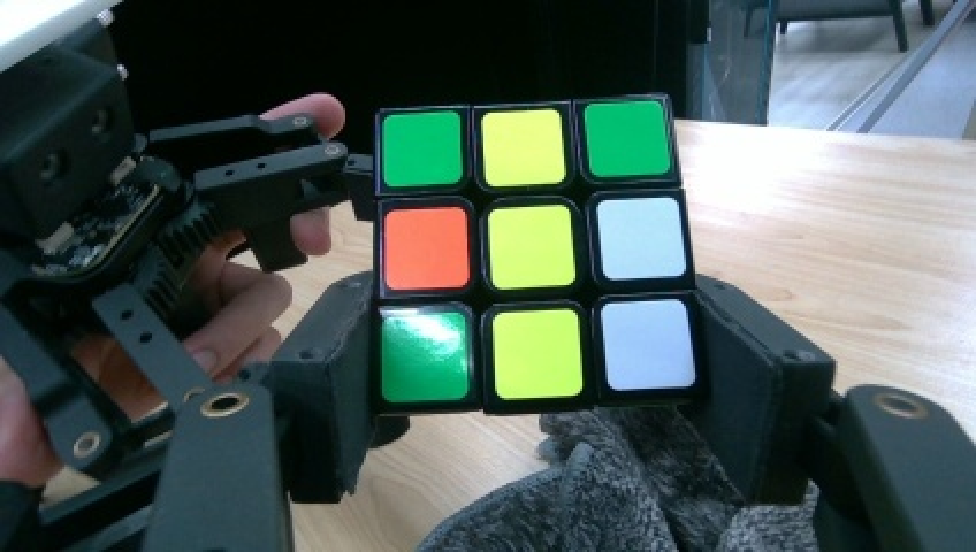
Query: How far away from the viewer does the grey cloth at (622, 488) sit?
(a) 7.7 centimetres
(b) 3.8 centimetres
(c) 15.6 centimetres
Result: (c)
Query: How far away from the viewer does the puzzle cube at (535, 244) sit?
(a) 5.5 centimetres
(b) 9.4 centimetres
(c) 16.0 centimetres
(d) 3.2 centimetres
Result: (b)
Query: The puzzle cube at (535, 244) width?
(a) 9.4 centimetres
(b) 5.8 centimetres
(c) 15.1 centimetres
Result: (b)
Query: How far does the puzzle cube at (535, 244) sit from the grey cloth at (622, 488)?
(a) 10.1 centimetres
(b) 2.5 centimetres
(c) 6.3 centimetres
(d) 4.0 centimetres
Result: (a)
